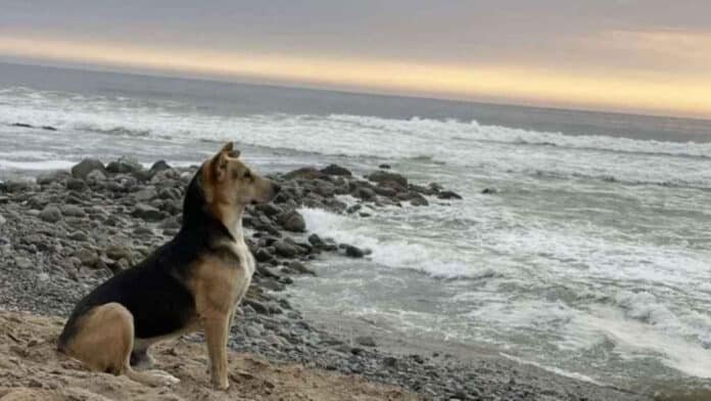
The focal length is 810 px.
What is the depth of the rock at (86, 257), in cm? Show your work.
Endpoints: (74, 254), (101, 262)
True size ≈ 36.1 cm
Size in pixels = √((101 − 74)² + (262 − 254)²) = 28 px
Distance from the camera = focal length × true size ÷ size in pixels = 810 × 36.1 ÷ 28 = 1044.3 cm
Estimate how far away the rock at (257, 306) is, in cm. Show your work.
Endpoints: (245, 299), (268, 313)
True size ≈ 32.2 cm
Size in pixels = √((268 − 245)² + (313 − 299)²) = 27 px
Distance from the camera = focal length × true size ÷ size in pixels = 810 × 32.2 ÷ 27 = 966.0 cm
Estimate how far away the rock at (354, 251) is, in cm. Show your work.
Endpoints: (342, 248), (366, 253)
True size ≈ 42.1 cm
Size in pixels = √((366 − 342)² + (253 − 248)²) = 25 px
Distance from the camera = focal length × true size ÷ size in pixels = 810 × 42.1 ÷ 25 = 1364.0 cm
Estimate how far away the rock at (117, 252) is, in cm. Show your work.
Endpoints: (104, 252), (130, 251)
True size ≈ 34.9 cm
Size in pixels = √((130 − 104)² + (252 − 251)²) = 26 px
Distance from the camera = focal length × true size ÷ size in pixels = 810 × 34.9 ÷ 26 = 1087.3 cm
